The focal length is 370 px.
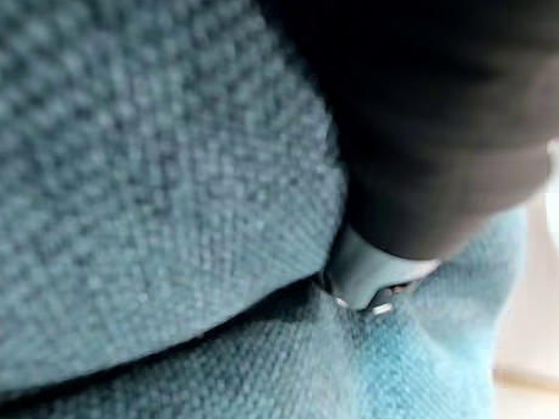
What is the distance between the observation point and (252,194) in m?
0.063

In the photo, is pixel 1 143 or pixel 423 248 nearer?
pixel 1 143

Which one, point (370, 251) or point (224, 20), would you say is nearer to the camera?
point (224, 20)

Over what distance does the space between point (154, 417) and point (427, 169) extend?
62mm

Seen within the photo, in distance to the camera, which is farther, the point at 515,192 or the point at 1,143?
the point at 515,192

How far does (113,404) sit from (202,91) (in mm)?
51

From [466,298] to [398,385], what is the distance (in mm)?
34

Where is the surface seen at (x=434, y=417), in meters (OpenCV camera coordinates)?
(0.040, 0.054, 0.094)

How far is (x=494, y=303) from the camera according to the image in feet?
0.367

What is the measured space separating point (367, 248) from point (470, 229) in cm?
2.1

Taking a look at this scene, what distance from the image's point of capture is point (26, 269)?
4.8cm

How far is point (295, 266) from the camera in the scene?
0.240 feet

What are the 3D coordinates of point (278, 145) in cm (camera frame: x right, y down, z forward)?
(0.0, -1.1, 6.2)

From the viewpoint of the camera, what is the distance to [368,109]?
6.1 cm

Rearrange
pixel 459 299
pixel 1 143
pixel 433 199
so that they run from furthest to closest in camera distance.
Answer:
pixel 459 299
pixel 433 199
pixel 1 143

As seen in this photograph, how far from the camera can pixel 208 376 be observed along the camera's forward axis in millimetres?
67

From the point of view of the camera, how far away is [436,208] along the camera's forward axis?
68 millimetres

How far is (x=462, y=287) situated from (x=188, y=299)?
8.1 centimetres

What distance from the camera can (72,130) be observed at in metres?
0.047

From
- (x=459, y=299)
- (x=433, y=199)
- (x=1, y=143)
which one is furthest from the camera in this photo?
(x=459, y=299)

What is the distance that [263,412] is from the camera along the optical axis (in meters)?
0.067

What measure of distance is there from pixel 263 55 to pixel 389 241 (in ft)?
0.138

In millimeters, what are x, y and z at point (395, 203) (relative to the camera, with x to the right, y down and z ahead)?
(22, -1, 69)
